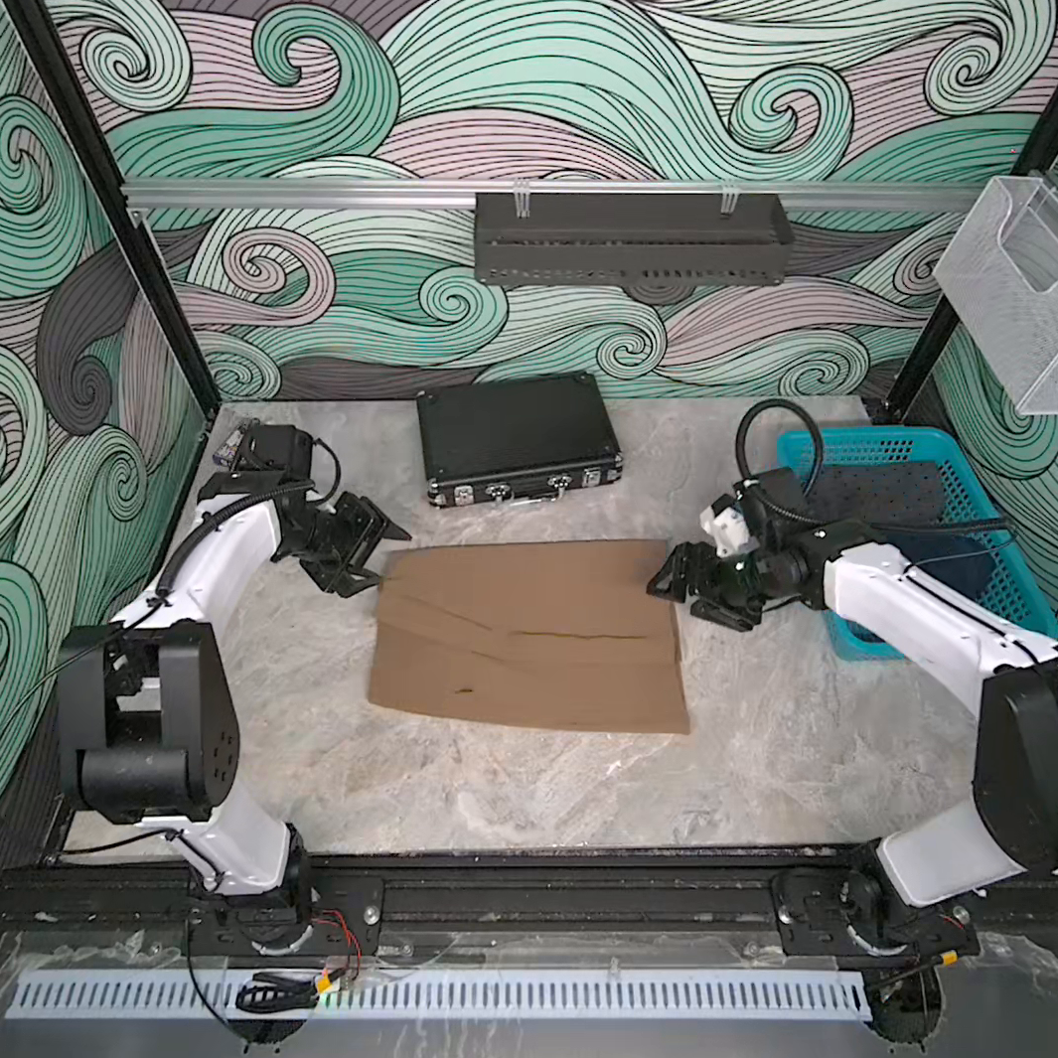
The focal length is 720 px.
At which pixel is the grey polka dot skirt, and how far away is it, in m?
(892, 495), 1.030 m
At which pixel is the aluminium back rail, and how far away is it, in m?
(140, 195), 0.967 m
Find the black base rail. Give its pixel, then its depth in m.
(36, 901), 0.767 m
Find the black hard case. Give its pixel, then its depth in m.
(507, 441), 1.090 m
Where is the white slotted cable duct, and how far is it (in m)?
(29, 996), 0.713 m
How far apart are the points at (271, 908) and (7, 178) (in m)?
0.802
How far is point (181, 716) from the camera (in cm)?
45.7
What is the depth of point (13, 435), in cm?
81.3
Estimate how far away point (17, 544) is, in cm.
81.3
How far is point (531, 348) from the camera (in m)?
1.205
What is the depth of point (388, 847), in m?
0.800
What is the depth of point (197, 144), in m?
0.943
